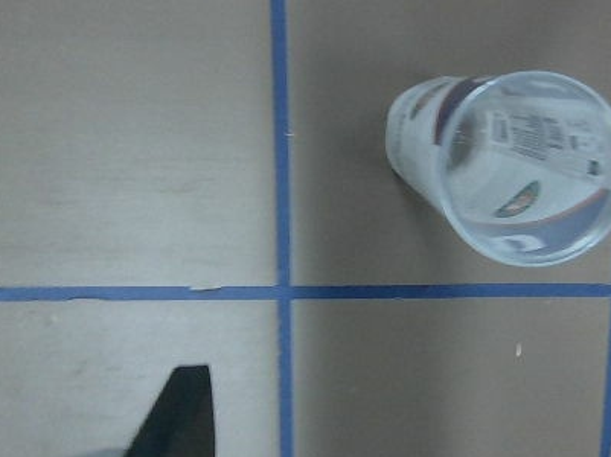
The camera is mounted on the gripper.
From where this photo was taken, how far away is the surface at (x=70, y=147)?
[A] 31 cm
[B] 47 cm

[B]

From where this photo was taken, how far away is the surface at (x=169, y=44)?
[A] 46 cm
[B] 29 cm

[A]

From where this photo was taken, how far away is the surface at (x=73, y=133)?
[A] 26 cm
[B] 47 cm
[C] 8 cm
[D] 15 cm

[B]

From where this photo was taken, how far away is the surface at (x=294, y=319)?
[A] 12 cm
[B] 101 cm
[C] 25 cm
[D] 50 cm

[D]

